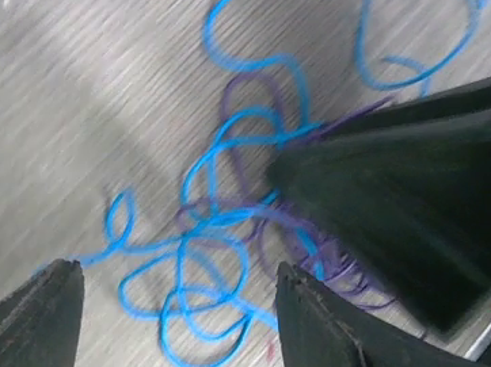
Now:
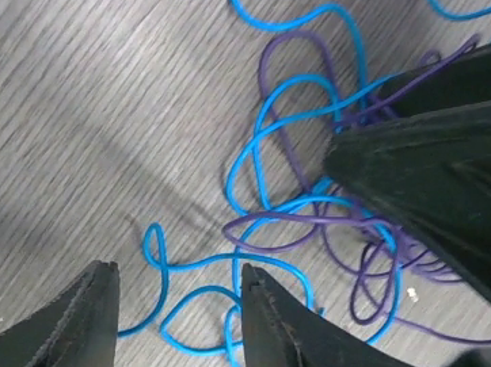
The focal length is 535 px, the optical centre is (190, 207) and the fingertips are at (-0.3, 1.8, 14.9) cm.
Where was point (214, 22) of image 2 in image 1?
[189, 57]
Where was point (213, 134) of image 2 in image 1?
[178, 145]
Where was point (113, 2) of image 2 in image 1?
[111, 26]
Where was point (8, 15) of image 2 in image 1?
[26, 22]
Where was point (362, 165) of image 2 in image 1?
[296, 174]
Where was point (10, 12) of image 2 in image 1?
[27, 20]
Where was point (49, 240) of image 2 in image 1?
[25, 212]
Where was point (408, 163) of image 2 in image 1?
[336, 173]
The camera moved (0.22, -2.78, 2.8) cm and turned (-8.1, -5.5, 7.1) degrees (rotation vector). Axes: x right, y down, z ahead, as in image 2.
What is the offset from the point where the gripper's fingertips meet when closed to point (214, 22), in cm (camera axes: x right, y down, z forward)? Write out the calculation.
Same point in image 1: (189, 57)
Lens distortion: small
With the camera's turn undone = (189, 57) rotated by (8.1, 5.5, -7.1) degrees = (217, -31)
Parallax in y = -31 - 22 = -53 px
Pixels from centre = -31 - 207 = -238 px
Depth = (focal length * move down - pixels from centre * move ahead) / parallax = (535 * (-2.78) - (-238) * 2.8) / (-53) = (-1487.3 - (-666.4)) / (-53) = -820.9 / (-53) = 15.5 cm
Right of the camera = (x - centre x) * depth / focal length = (214 - 190) * 15.5 / 535 = 0.7 cm
Down from the camera = (y - centre y) * depth / focal length = (22 - 207) * 15.5 / 535 = -5.4 cm
Offset = (right, down, depth) - fingertips = (0.7, -5.4, 15.5) - (-0.3, 1.8, 14.9) = (1.0, -7.2, 0.6) cm
Between the fingers? no
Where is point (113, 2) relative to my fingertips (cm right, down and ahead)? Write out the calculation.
Same point in image 1: (111, 26)
Lens distortion: small
With the camera's turn undone = (111, 26) rotated by (8.1, 5.5, -7.1) degrees = (132, -51)
Parallax in y = -51 - 2 = -53 px
Pixels from centre = -51 - 207 = -258 px
Depth = (focal length * move down - pixels from centre * move ahead) / parallax = (535 * (-2.78) - (-258) * 2.8) / (-53) = (-1487.3 - (-722.4)) / (-53) = -764.9 / (-53) = 14.4 cm
Right of the camera = (x - centre x) * depth / focal length = (113 - 190) * 14.4 / 535 = -2.1 cm
Down from the camera = (y - centre y) * depth / focal length = (2 - 207) * 14.4 / 535 = -5.5 cm
Offset = (right, down, depth) - fingertips = (-2.1, -5.5, 14.4) - (-0.3, 1.8, 14.9) = (-1.8, -7.3, -0.5) cm
Between the fingers? no
